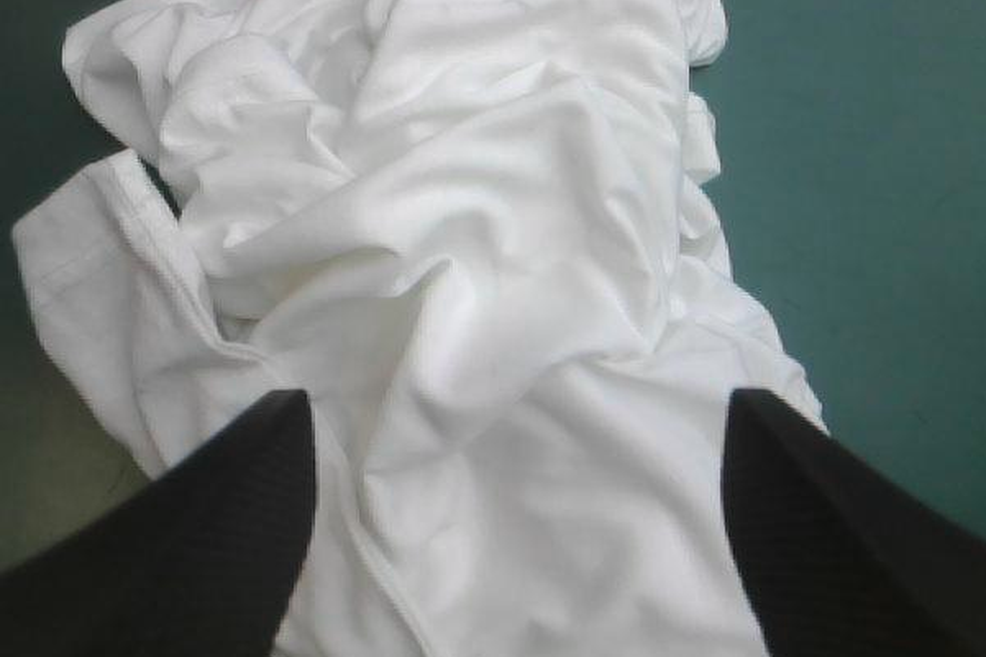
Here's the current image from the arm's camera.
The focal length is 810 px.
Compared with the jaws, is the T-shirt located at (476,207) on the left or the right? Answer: Left, that's it.
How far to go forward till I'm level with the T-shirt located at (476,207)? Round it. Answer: Around 11 cm to go.
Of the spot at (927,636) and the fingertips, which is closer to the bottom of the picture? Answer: The spot at (927,636) is closer to the bottom edge than the fingertips.
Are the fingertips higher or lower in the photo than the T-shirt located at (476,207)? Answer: In the photo, the fingertips appear lower than the T-shirt located at (476,207).
